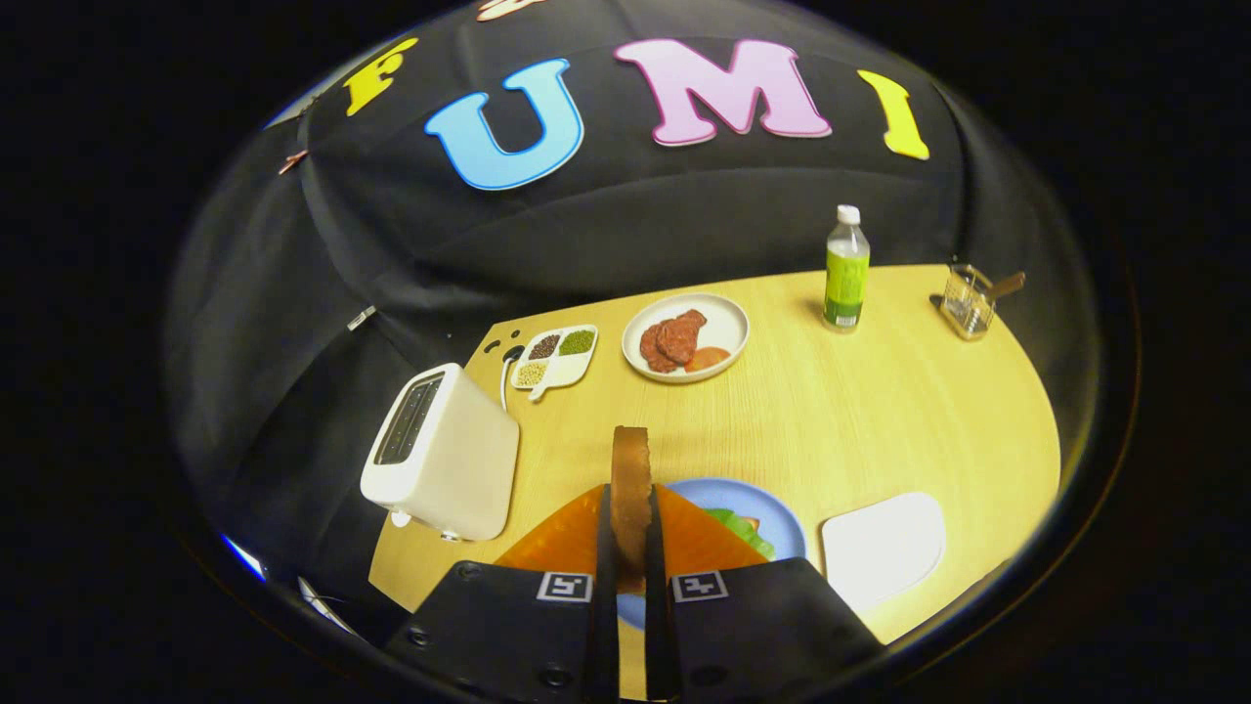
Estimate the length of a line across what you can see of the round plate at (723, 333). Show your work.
Physical size ~ 20.0 cm
Opposite edges: (625, 355), (747, 320)
Size in the image = sqrt((747 - 625)**2 + (355 - 320)**2) = 127 px
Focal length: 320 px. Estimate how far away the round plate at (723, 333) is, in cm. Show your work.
Depth = focal length * physical size / size in the image = 320 * 20.0 / 127 = 50.4 cm
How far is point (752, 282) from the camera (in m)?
0.579
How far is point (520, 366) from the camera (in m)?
0.531
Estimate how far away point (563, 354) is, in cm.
52.6
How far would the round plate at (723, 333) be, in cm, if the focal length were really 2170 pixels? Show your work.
Depth = focal length * physical size / size in the image = 2170 * 20.0 / 127 = 341.7 cm
